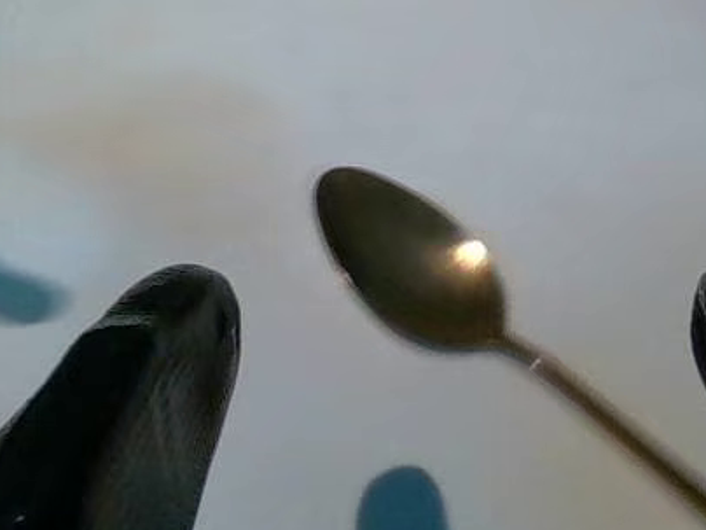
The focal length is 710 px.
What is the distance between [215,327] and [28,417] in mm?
29

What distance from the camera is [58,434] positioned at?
0.066 metres

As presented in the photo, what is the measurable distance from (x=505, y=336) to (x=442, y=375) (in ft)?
0.068

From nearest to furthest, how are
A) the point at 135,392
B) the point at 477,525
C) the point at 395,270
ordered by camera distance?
the point at 135,392, the point at 477,525, the point at 395,270

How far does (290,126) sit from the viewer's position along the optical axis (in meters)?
0.233

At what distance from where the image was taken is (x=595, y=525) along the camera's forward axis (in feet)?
0.480

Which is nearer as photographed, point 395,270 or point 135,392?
point 135,392

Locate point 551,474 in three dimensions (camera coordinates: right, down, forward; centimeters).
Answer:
(4.3, 4.6, 15.4)

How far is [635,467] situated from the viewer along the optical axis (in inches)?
6.09

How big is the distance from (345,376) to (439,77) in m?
0.138

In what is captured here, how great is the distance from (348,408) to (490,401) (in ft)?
0.109

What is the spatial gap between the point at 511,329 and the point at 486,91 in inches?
4.40

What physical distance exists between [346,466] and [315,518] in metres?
0.013

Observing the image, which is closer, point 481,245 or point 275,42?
point 481,245

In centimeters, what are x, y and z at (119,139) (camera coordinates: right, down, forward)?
(-7.2, -3.9, 22.4)

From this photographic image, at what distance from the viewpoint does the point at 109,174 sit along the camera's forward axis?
0.213 metres

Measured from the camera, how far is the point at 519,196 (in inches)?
8.48

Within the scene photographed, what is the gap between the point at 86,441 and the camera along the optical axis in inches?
2.57

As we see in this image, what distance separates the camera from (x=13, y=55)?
0.827 ft

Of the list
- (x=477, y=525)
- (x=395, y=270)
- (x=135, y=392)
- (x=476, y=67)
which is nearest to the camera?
(x=135, y=392)

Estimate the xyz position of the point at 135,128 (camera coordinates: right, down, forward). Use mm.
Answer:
(-68, -43, 228)

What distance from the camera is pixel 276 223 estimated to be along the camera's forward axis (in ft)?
0.660

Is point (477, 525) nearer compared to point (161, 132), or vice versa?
point (477, 525)
